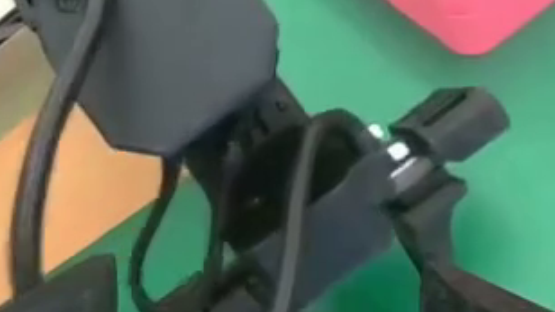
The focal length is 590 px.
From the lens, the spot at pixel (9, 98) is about 49 cm away.
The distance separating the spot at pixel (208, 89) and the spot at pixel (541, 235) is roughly 21 cm.
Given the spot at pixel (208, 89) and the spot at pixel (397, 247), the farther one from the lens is the spot at pixel (397, 247).
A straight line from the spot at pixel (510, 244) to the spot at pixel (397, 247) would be 6 cm long.
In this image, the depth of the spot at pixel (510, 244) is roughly 31 cm.
